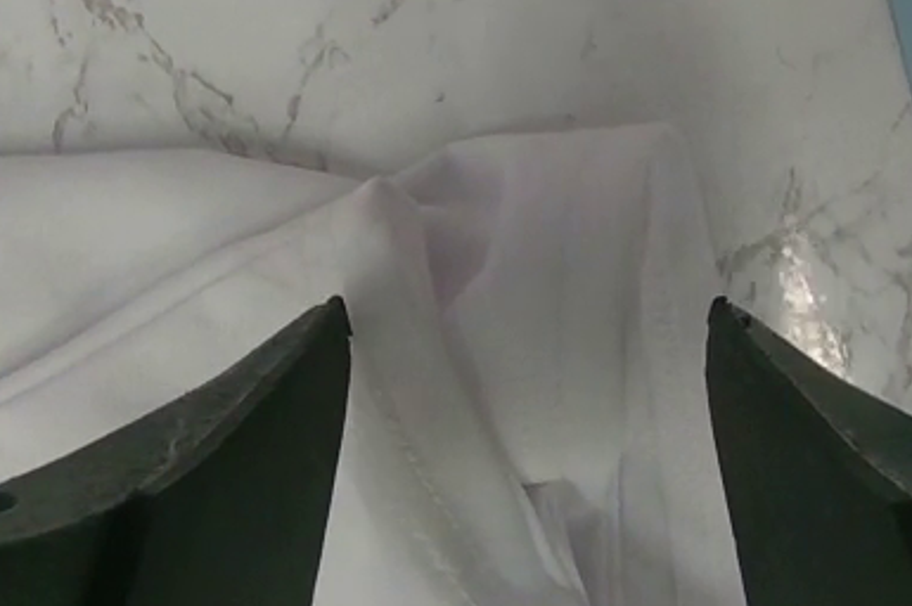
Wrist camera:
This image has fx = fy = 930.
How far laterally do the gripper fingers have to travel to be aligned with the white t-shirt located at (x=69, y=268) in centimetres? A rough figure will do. 10 centimetres to the left to line up with the white t-shirt located at (x=69, y=268).
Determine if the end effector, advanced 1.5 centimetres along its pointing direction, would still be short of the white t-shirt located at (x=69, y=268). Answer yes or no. Yes
